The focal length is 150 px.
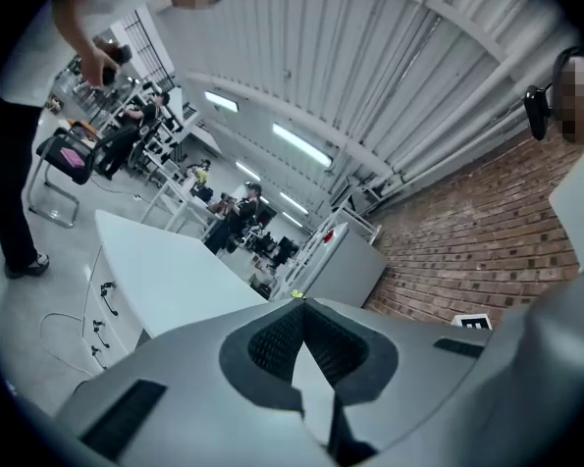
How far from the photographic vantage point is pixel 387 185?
1.911 metres

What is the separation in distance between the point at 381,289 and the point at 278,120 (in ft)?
10.792

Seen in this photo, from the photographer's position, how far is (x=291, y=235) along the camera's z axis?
16.623ft

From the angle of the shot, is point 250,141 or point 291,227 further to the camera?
point 291,227

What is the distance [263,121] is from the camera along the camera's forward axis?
2787 mm

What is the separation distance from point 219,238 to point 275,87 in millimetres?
2664

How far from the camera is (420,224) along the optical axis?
1154 mm

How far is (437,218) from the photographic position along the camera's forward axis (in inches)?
37.91

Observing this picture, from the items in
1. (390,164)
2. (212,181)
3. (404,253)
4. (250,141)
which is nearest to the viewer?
(404,253)

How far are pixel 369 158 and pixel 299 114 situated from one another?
1.322 meters

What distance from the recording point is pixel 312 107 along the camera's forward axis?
6.129 ft

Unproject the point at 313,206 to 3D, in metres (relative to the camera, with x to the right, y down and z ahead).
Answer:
(0.704, -0.886, 4.761)

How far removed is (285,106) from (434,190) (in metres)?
2.510

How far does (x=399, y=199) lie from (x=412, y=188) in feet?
0.843

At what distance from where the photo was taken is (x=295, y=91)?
174.7 centimetres

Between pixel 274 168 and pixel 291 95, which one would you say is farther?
pixel 274 168

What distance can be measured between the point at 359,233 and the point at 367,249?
0.791 meters

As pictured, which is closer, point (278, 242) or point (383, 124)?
point (383, 124)

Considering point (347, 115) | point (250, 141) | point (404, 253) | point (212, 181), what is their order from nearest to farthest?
point (404, 253) → point (347, 115) → point (250, 141) → point (212, 181)

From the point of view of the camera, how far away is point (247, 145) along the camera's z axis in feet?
12.522

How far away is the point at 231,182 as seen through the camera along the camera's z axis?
4566 millimetres

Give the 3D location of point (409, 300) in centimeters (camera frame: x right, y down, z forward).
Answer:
(80.4, 48.0, 81.1)

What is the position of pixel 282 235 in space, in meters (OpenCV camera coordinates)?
(-0.336, 0.085, 5.069)
